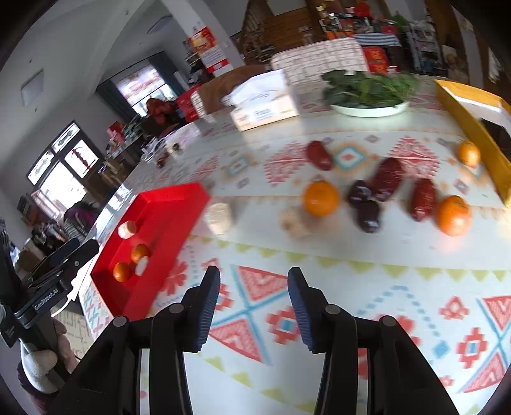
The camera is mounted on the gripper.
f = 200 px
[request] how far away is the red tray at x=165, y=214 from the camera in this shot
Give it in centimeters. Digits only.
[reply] 34.5
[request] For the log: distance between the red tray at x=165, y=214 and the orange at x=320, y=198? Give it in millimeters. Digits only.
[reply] 285
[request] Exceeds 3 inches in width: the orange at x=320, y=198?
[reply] No.
